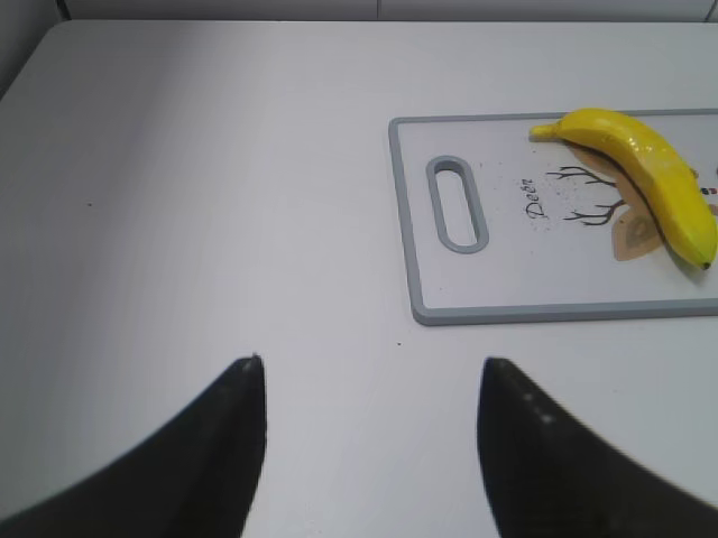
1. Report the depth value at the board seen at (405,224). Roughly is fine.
around 17 inches
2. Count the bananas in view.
One banana
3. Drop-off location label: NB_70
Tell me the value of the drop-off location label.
The drop-off location label is NB_70.
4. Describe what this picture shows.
A yellow banana lies on a white cutting board with a grey rim and a deer design, on a pale surface, with two dark blurry gripper fingers at the bottom.
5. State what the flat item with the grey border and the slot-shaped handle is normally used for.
It looks like a cutting board, which is normally used for chopping food on.
